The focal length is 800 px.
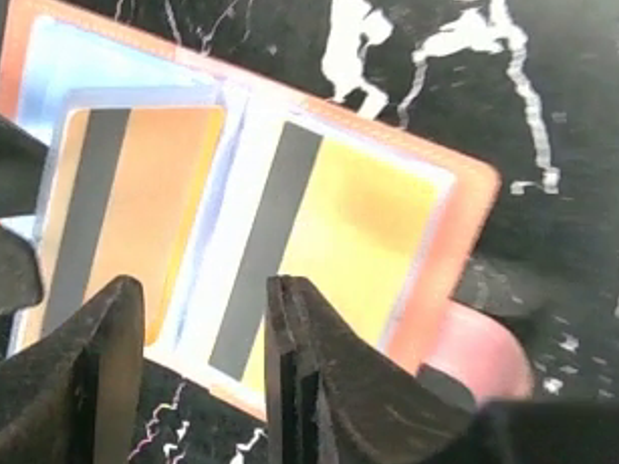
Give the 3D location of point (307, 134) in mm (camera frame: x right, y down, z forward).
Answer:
(-1, -28, 225)

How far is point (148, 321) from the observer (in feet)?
0.827

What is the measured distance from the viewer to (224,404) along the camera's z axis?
0.881 ft

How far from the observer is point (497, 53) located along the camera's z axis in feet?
0.690

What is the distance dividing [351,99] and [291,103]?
0.017 meters

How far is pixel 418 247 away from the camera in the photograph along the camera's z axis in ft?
0.733

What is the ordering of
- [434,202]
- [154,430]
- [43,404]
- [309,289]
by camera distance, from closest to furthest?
[43,404] < [309,289] < [434,202] < [154,430]

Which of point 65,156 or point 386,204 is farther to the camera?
point 386,204

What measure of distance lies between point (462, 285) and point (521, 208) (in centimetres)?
2.8

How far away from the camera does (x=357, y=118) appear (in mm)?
224

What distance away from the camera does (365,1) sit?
0.712 feet

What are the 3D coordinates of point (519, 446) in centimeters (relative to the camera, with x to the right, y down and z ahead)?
(1.0, 1.0, 3.8)

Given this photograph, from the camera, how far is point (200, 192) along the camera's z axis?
0.239 m

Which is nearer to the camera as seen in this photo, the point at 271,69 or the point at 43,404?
the point at 43,404

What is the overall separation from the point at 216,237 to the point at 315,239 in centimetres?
3.2

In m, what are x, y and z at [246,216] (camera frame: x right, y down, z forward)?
(-0.019, -0.005, 0.237)

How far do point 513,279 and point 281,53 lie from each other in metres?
0.091

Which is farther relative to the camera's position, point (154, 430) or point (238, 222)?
point (154, 430)

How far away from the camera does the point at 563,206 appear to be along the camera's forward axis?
217 millimetres

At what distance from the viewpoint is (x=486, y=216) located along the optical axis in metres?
0.223

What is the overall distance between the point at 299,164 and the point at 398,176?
2.9 centimetres

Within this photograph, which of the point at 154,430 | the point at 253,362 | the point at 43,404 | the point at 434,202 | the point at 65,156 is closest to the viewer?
the point at 43,404

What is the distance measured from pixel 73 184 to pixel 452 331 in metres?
0.114
